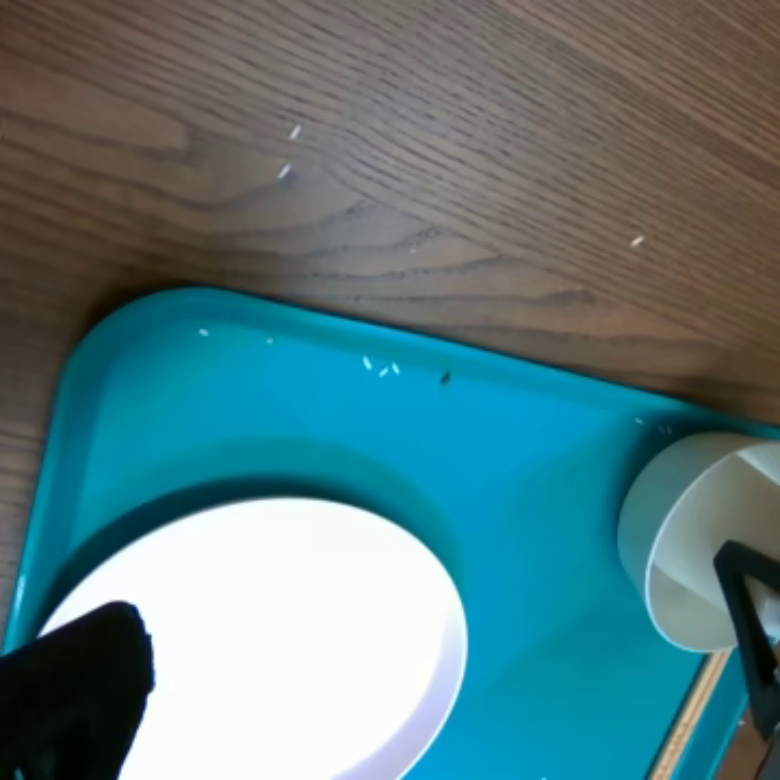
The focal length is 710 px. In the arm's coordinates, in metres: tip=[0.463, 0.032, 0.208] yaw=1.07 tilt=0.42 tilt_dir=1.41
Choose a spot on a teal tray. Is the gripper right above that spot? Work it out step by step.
Teal tray: at (237, 397)
Going straight down, the gripper lands at: (281, 325)
Error right in the image: about -0.019 m
Error up in the image: about -0.028 m
Image right, in the arm's axes = (cos(yaw), sin(yaw)) = (cos(1.07), sin(1.07)) = (0.480, 0.877)
Image up, in the arm's axes = (-sin(yaw), cos(yaw)) = (-0.877, 0.480)
Move = error right * image right + error up * image up = -0.019 * (0.480, 0.877) + (-0.028) * (-0.877, 0.480) = (0.015, -0.030) m
New position = tip + move = (0.463, 0.032) + (0.015, -0.030) = (0.478, 0.002) m
Distance to move = sqrt(0.015^2 + (-0.030)^2) = 0.034 m
Lined up (within 0.02 m)? 0.034 >= 0.02, so no
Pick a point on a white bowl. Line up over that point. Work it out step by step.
White bowl: at (729, 488)
Going straight down, the gripper lands at: (281, 325)
Error right in the image: about 0.195 m
Error up in the image: about -0.085 m
Image right, in the arm's axes = (cos(yaw), sin(yaw)) = (cos(1.07), sin(1.07)) = (0.480, 0.877)
Image up, in the arm's axes = (-sin(yaw), cos(yaw)) = (-0.877, 0.480)
Move = error right * image right + error up * image up = 0.195 * (0.480, 0.877) + (-0.085) * (-0.877, 0.480) = (0.168, 0.130) m
New position = tip + move = (0.463, 0.032) + (0.168, 0.130) = (0.631, 0.162) m
Distance to move = sqrt(0.168^2 + 0.130^2) = 0.212 m
Already lined up (within 0.02 m)? 0.212 >= 0.02, so no
